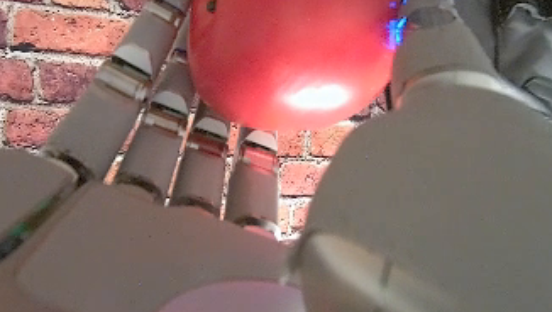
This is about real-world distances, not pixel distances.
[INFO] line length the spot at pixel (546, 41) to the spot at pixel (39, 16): 59.1 cm
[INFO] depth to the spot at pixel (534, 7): 21.8 cm
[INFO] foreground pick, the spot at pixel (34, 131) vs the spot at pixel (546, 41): the spot at pixel (546, 41)
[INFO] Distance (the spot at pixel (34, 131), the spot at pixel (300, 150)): 43.8 cm
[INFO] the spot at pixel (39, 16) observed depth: 50.8 cm
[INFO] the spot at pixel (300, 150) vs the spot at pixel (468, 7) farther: the spot at pixel (300, 150)
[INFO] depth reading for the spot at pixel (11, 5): 49.1 cm
